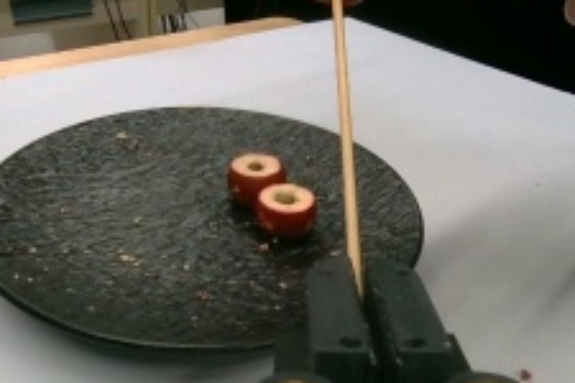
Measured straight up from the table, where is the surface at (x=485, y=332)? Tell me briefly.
Its height is 0.0 cm.
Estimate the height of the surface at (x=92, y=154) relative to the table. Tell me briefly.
It's 1.7 cm up.
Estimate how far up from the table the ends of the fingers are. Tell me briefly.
I'd estimate 8.9 cm.
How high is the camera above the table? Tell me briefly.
The camera is at 16.4 cm.
